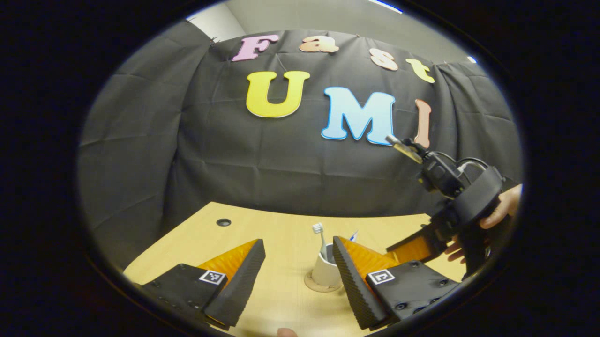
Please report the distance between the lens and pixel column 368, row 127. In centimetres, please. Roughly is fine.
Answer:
74 centimetres.
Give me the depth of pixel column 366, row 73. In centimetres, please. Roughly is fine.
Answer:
67 centimetres or so.
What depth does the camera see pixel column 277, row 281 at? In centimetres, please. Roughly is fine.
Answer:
About 28 centimetres from the camera.
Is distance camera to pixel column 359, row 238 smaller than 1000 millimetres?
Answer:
yes
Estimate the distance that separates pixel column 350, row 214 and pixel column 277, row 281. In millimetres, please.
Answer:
Close to 629 millimetres.
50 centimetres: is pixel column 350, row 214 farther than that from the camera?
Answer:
yes
